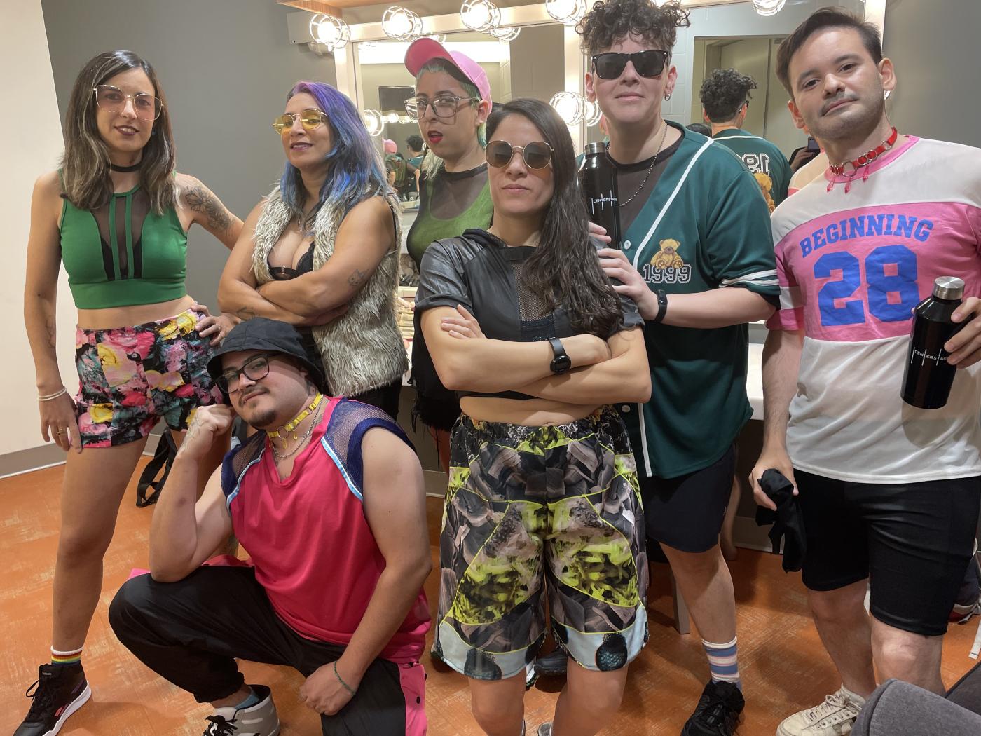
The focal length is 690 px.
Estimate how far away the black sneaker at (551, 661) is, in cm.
214.8
